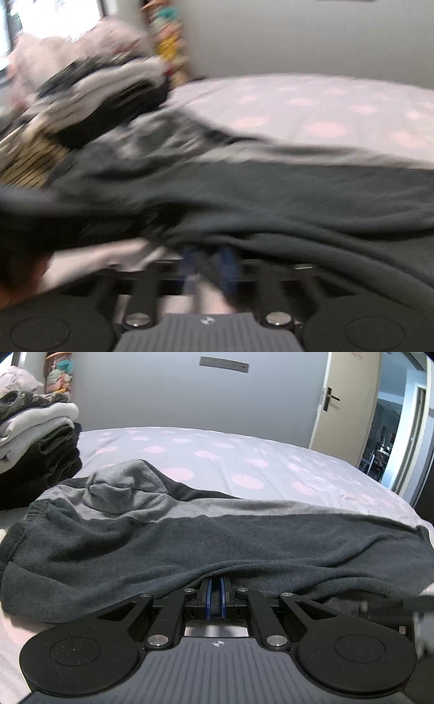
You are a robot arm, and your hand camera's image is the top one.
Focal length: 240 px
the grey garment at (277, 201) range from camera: 0.222 metres.
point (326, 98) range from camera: 0.567 metres.
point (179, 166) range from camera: 0.317 metres.
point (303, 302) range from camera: 0.069 metres.
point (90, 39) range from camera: 1.304 metres.
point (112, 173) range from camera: 0.297 metres.
